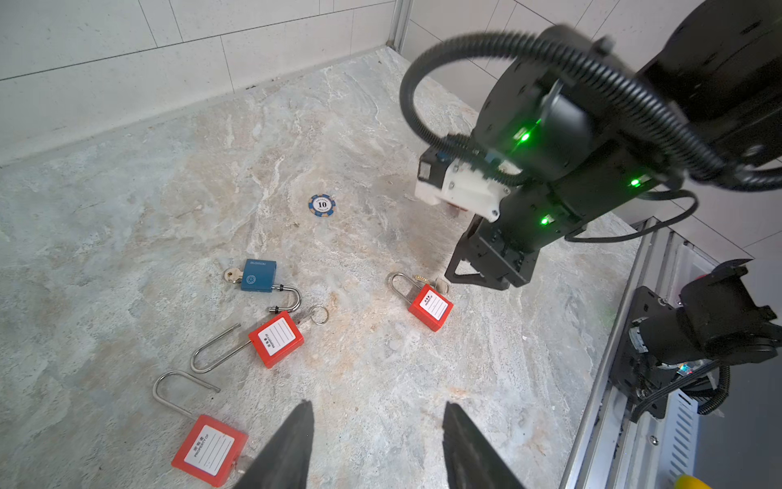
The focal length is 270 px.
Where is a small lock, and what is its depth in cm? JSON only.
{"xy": [430, 308], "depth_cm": 34.9}
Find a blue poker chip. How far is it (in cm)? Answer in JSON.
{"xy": [321, 202], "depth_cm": 41.5}
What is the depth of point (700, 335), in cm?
33.0
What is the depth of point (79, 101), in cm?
37.7
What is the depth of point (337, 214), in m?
0.41
